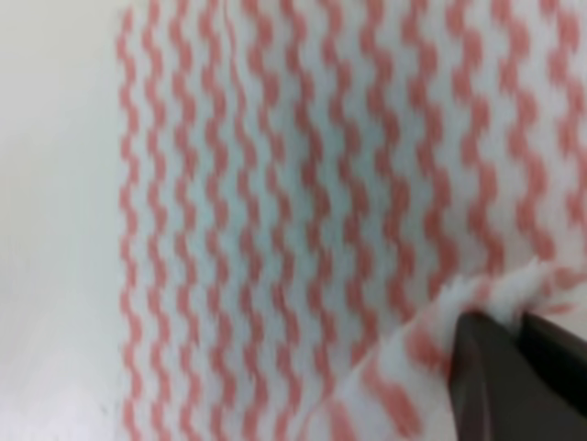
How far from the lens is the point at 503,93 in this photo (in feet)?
0.568

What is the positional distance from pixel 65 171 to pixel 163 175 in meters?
0.055

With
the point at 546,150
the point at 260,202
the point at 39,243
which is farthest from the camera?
the point at 39,243

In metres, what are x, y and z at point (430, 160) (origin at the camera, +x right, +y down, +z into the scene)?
(0.047, -0.024, 0.180)

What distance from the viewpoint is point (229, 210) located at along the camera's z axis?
208 mm

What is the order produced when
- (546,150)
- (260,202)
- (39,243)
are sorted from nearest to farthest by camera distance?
(546,150) < (260,202) < (39,243)

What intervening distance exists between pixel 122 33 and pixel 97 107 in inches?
1.30

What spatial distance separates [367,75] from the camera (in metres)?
0.192

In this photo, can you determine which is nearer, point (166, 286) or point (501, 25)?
point (501, 25)

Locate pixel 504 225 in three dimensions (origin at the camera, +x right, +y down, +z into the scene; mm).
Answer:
(66, -3, 167)

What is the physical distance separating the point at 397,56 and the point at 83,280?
0.155 meters

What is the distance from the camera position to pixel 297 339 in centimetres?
19.3

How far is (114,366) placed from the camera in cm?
22.7

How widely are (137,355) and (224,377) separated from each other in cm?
4.0

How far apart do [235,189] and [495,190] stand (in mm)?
90

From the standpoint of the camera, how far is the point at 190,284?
214mm

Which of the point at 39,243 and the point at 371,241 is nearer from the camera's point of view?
the point at 371,241

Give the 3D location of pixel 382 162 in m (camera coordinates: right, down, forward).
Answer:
(0.033, -0.025, 0.186)

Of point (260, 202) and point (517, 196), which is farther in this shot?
point (260, 202)

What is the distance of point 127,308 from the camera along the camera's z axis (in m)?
0.226

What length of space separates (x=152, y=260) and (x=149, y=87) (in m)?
0.071

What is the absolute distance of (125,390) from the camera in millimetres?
222

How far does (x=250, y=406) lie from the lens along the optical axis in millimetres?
198
